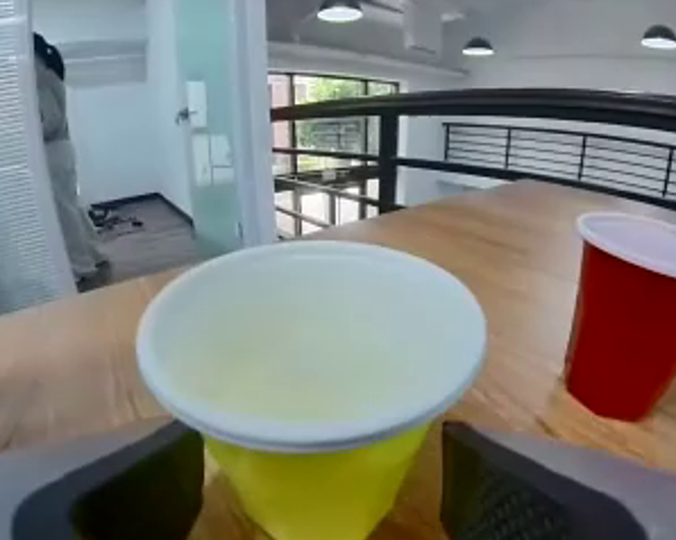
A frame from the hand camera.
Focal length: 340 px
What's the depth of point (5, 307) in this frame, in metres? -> 1.157 m
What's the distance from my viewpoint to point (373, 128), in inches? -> 255.5 in
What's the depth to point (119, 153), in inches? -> 143.6 in
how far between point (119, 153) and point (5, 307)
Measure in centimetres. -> 321.6 cm
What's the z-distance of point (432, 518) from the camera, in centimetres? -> 9.8 cm
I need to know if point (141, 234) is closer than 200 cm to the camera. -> no
